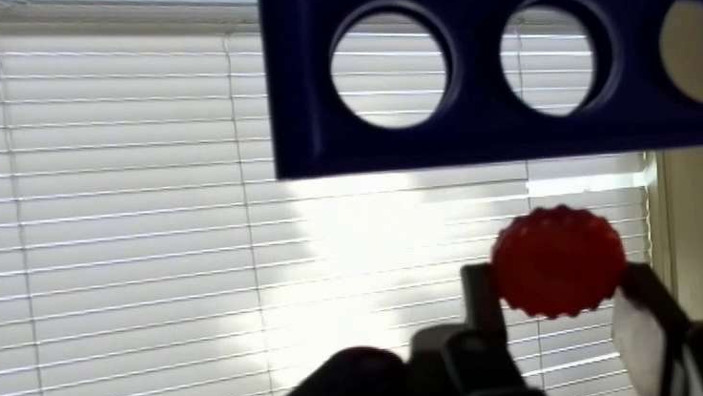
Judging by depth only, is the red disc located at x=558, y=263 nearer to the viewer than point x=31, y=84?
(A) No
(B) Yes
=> B
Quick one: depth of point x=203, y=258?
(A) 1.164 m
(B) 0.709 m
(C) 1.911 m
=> B
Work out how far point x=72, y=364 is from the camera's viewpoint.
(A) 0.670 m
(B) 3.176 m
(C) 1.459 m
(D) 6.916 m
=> A
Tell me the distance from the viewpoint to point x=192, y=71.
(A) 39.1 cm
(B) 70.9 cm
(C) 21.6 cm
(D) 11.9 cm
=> B
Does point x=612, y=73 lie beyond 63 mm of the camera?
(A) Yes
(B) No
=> A
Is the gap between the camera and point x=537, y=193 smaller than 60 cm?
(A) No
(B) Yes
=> A
